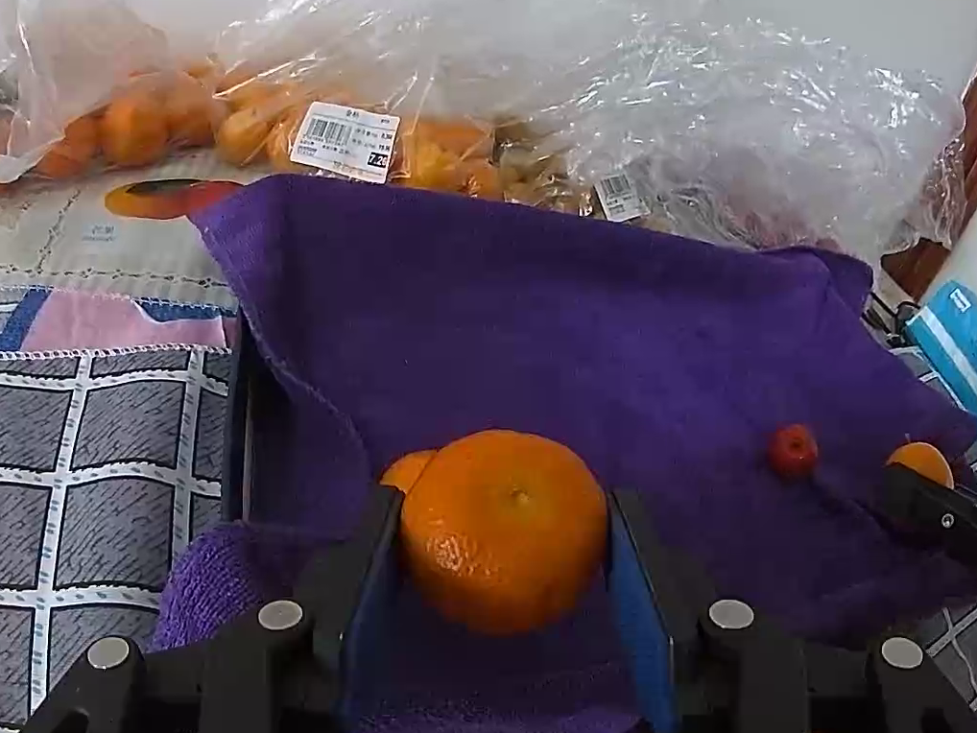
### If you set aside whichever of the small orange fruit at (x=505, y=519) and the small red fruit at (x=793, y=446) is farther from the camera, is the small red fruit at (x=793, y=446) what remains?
No.

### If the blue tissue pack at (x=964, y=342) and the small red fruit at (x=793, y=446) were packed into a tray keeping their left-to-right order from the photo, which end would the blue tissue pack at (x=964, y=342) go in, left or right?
Right.

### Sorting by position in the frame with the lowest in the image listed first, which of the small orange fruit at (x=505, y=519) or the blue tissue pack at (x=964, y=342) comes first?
The small orange fruit.

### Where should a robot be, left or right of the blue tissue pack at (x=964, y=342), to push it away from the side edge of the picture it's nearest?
Right.

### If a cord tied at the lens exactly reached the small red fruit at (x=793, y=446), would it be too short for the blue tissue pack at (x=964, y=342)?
Yes.

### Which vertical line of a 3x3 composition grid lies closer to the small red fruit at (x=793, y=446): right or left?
Right.

